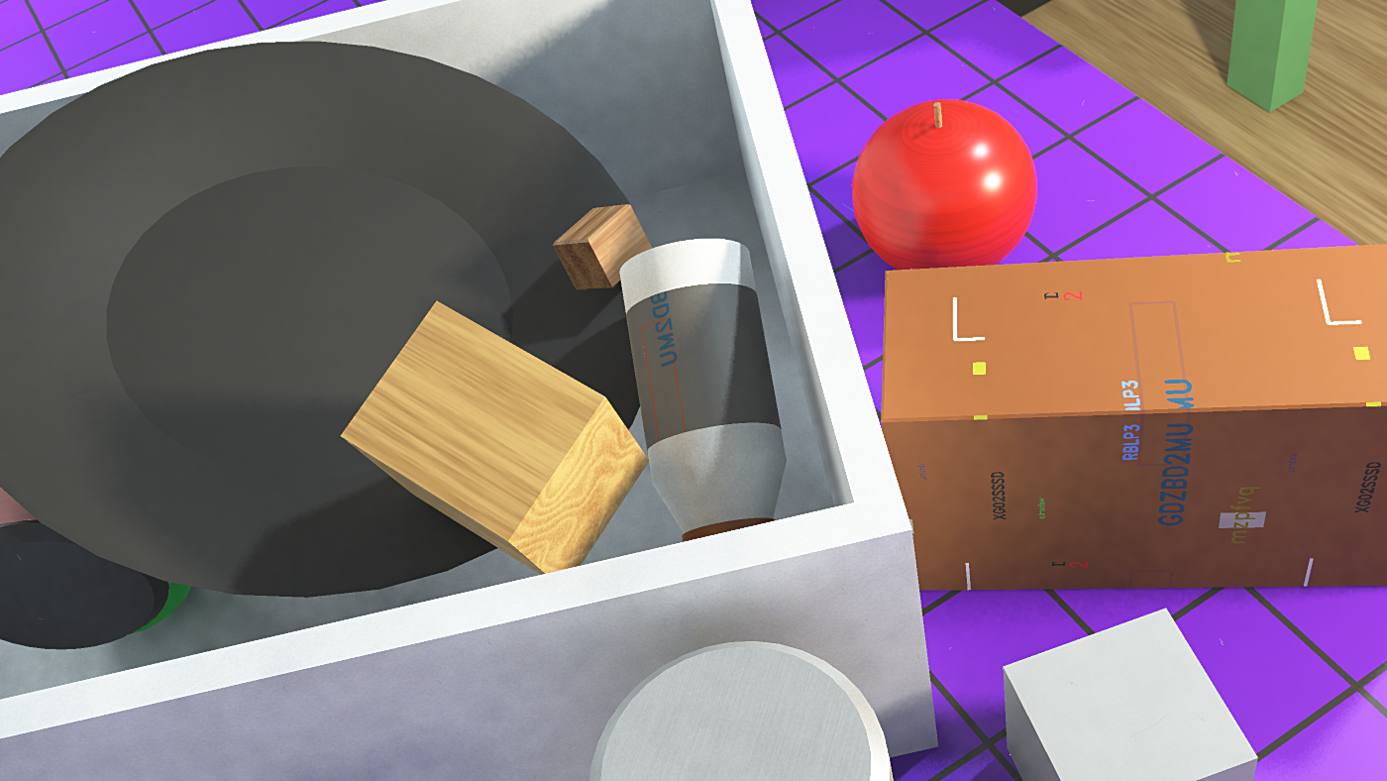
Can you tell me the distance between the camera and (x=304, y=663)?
39.1 centimetres

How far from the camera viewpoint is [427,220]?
0.539 metres

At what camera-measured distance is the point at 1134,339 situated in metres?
0.445

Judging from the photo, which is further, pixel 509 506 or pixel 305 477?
pixel 305 477

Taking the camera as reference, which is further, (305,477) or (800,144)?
(800,144)

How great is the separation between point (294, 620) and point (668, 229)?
22.8cm

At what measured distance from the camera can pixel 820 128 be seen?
0.677 meters

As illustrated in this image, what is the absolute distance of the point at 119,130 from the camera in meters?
0.525

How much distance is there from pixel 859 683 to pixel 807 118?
1.059ft

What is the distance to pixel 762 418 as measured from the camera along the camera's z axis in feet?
1.514

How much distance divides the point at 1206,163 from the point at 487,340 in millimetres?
347

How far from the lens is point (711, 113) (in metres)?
0.637

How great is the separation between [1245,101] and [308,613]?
172.8cm

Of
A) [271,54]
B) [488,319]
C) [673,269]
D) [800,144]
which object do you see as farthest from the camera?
[800,144]

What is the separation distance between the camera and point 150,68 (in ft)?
1.765

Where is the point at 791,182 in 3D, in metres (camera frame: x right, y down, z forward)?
(0.031, -0.066, 0.477)

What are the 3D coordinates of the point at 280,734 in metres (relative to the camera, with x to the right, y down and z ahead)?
(-0.113, 0.095, 0.412)
